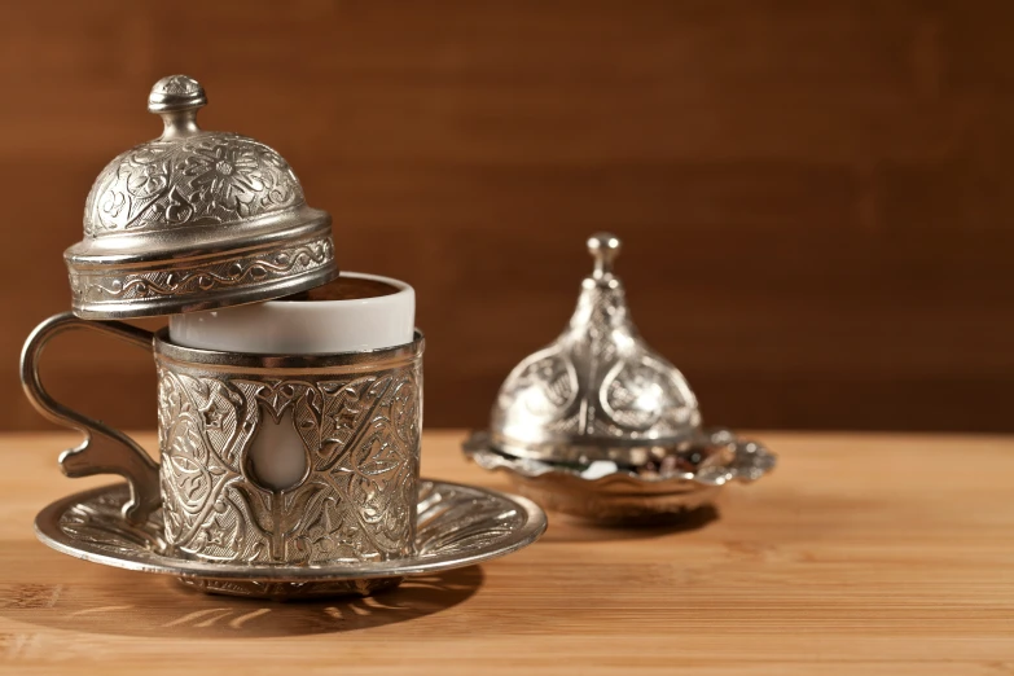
<question>Longest side of the ornate silver cup near 244,440 — how long (centimetres)? Round it.</question>
<answer>9 cm or so.</answer>
<question>At what distance from the camera does the silver saucer near 435,543 appear (centimetres)? Round it.</question>
<answer>About 52 cm.</answer>
<question>Across, is the white porcelain cup near 303,334 bigger than 2 cm? (Y/N)</question>
<answer>Y</answer>
